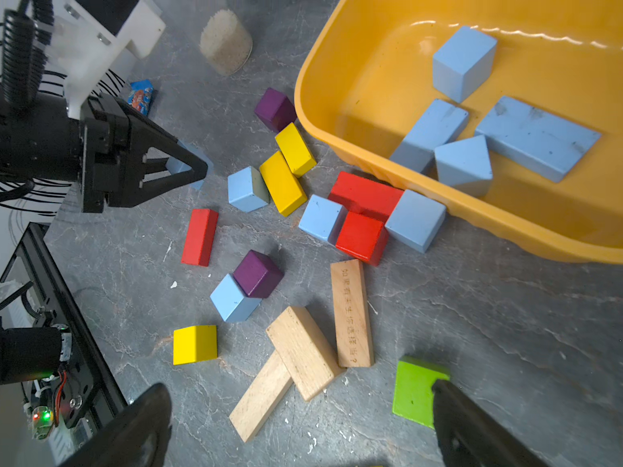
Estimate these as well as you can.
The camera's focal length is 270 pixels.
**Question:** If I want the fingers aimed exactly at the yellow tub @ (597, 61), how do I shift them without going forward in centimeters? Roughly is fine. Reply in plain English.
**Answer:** Move 20cm right and 11cm up to align with the yellow tub.

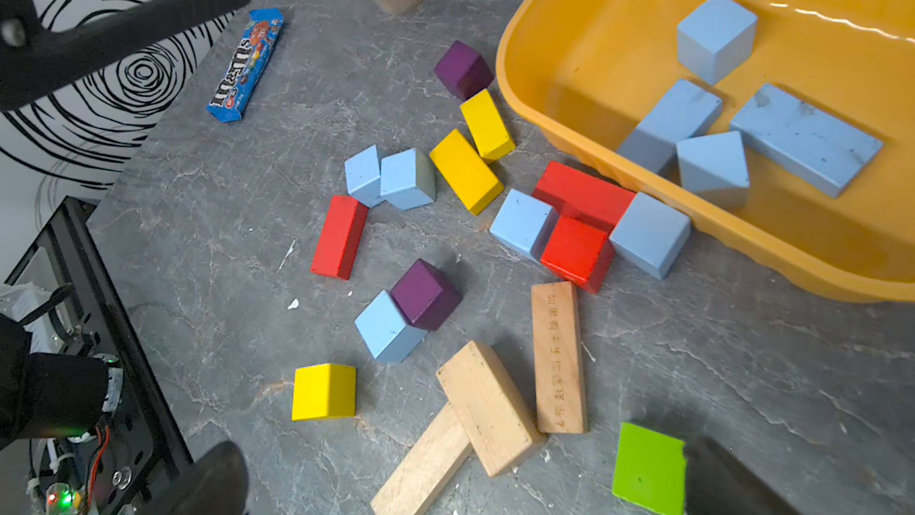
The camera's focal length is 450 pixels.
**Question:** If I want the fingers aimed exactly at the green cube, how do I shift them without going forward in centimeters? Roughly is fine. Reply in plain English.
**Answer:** Move 8cm right and 10cm down to align with the green cube.

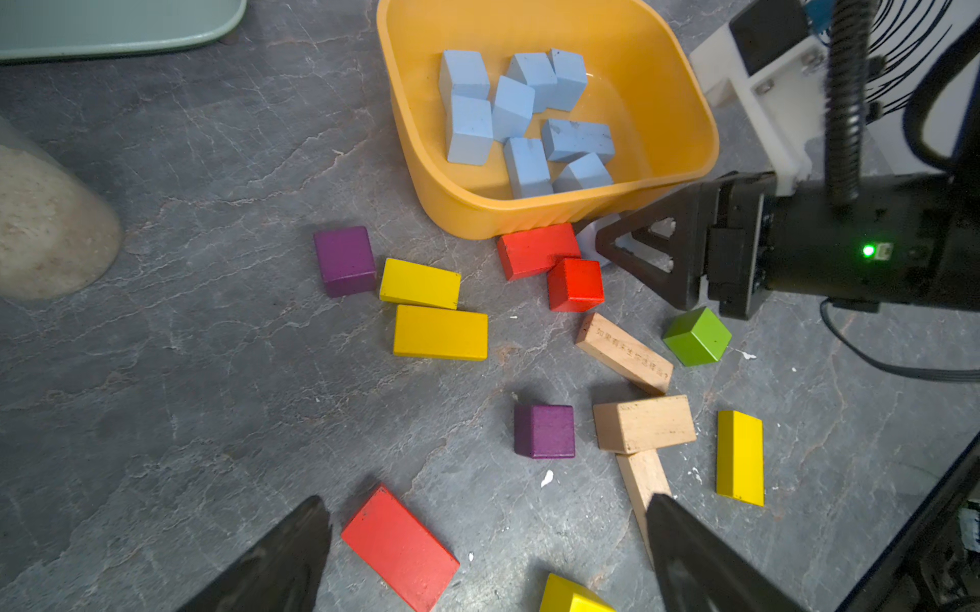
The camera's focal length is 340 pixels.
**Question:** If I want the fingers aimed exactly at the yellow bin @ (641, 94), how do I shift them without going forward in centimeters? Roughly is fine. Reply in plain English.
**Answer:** Move 14cm right and 11cm up to align with the yellow bin.

